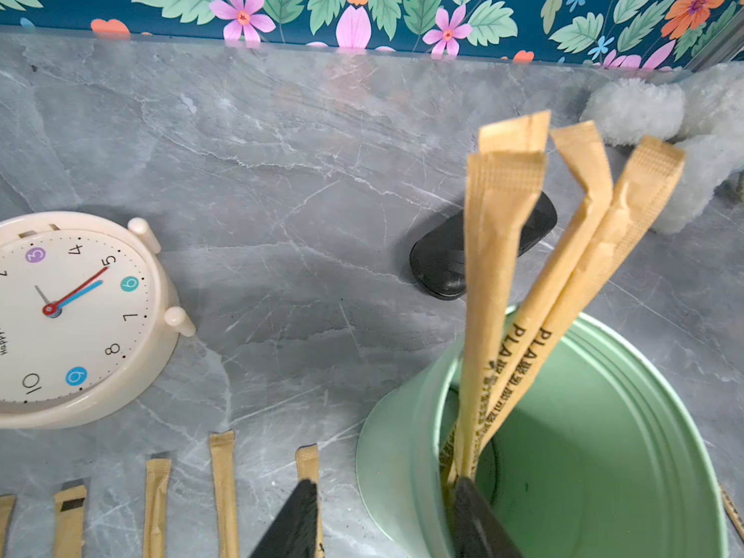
Compared with the fingertips, the cream clock seen at 42,318 sits off to the side by 20.6 centimetres to the left.
The left-right offset of the black case seen at 444,262 with respect to the end effector is 4.4 centimetres to the right.
The gap between the jaw tips and the mint can seen at 601,444 is about 10.9 centimetres.
